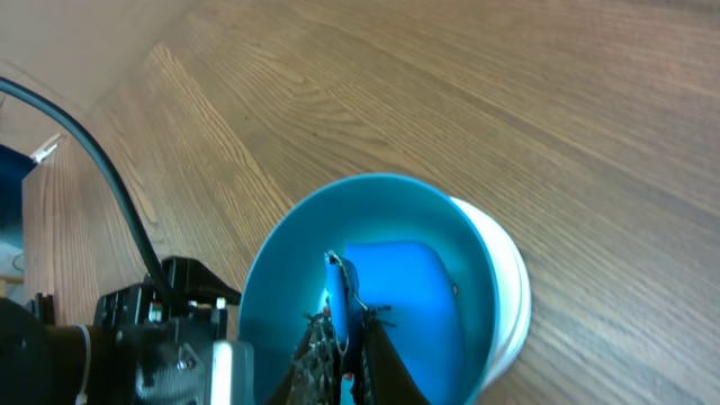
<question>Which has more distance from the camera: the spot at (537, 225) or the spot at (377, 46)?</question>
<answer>the spot at (377, 46)</answer>
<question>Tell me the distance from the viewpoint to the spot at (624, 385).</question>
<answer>22.3 centimeters</answer>
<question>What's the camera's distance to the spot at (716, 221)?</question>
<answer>23.8 centimeters</answer>
